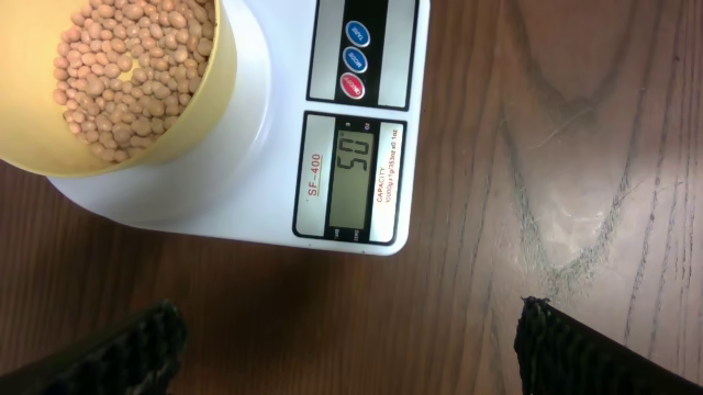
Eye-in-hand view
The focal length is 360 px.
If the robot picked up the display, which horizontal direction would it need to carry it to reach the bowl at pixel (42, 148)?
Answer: Left.
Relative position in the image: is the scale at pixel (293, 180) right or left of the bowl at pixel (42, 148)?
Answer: Right.
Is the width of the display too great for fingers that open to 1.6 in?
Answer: No.
